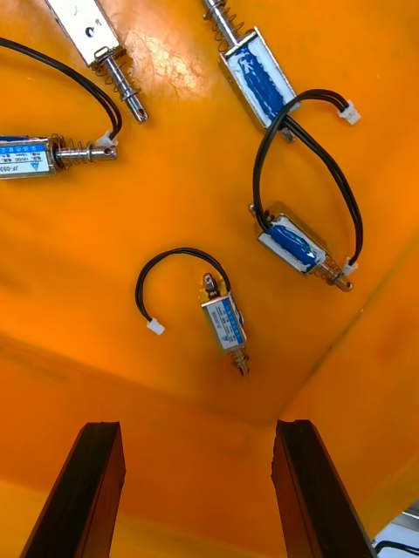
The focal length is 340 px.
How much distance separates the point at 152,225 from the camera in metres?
0.152

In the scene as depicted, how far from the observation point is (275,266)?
0.162 metres

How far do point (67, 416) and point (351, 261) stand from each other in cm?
14.5

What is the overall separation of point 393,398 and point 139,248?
12.5 cm

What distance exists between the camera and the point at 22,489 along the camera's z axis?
123 millimetres

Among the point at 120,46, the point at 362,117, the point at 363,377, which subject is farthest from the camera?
the point at 363,377

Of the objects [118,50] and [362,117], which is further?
[362,117]

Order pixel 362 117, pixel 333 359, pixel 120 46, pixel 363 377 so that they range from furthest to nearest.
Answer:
pixel 333 359 > pixel 363 377 > pixel 362 117 > pixel 120 46

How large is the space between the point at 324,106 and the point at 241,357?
0.117 m

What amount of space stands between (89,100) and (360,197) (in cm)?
11.9

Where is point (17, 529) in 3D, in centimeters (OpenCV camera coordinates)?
(-7.1, 10.0, 13.1)

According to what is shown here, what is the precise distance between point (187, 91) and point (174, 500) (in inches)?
6.60

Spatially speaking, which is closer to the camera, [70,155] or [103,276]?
[70,155]

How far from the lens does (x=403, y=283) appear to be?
0.160m

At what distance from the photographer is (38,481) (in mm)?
127

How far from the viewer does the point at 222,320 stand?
0.154 metres

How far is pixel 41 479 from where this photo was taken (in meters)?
0.127

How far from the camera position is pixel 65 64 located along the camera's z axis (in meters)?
0.126

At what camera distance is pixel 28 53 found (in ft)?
0.368

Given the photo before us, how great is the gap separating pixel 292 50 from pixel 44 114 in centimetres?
9.8

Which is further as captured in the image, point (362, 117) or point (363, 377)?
point (363, 377)

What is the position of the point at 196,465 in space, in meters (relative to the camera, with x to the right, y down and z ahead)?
(-0.002, 0.094, 0.165)

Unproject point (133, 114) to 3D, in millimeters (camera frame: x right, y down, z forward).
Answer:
(-25, -58, 126)
